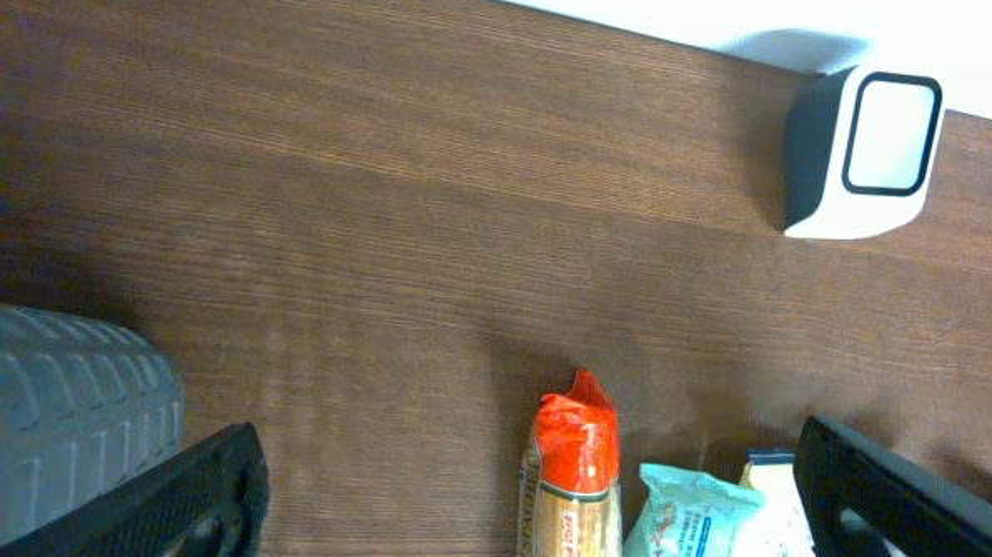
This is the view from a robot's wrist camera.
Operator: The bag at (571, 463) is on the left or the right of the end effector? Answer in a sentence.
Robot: To bring the tool in line with the bag at (571, 463), nudge it right.
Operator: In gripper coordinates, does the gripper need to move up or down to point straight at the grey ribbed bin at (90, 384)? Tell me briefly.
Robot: Move the gripper down.
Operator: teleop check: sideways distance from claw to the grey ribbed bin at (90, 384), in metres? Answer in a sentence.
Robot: The sideways correction needed to align the end effector with the grey ribbed bin at (90, 384) is 0.192m to the left.
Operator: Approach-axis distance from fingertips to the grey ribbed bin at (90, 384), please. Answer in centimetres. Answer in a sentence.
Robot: The remaining forward travel before the fingers are even with the grey ribbed bin at (90, 384) is 11.3cm.
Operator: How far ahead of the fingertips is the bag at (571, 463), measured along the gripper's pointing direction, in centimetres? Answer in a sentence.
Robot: Depth-wise, along the approach, the bag at (571, 463) lies in front of the fingers by 17.2cm.
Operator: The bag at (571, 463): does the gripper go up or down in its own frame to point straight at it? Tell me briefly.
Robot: It's down.
